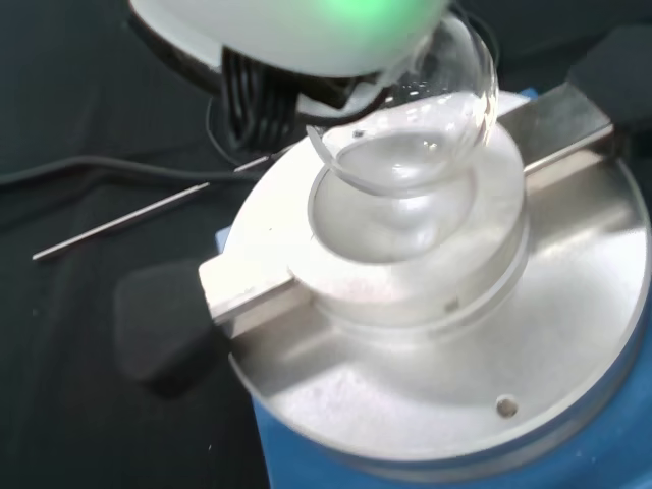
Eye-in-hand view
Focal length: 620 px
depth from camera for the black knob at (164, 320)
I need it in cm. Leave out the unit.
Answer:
18.7
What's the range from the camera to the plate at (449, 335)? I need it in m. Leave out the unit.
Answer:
0.180
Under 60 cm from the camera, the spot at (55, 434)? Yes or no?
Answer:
yes
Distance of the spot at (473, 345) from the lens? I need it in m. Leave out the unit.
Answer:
0.179
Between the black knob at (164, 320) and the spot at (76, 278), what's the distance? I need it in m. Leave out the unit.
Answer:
0.222
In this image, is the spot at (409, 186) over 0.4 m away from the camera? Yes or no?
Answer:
no
